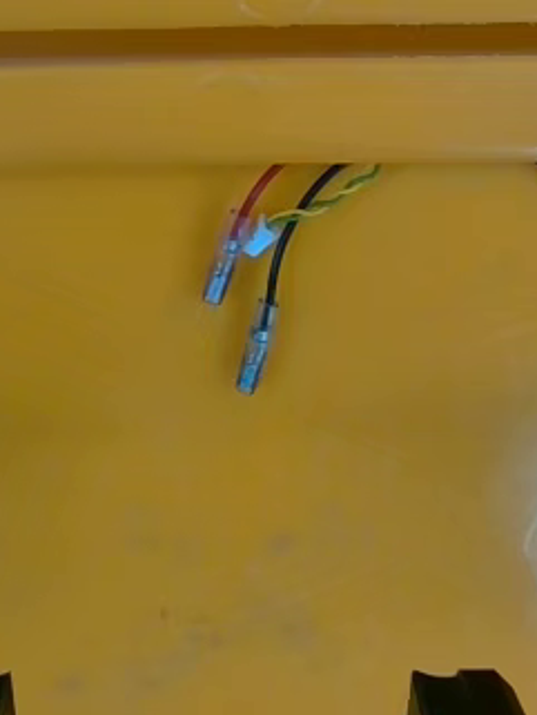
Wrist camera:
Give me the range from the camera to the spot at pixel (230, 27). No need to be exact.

12 centimetres

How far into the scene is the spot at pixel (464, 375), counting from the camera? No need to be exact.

22 centimetres

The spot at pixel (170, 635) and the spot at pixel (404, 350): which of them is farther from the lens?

the spot at pixel (170, 635)

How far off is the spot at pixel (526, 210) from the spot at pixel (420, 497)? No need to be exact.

8 centimetres

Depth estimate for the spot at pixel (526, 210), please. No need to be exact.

20 centimetres

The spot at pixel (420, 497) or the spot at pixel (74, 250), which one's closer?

the spot at pixel (74, 250)

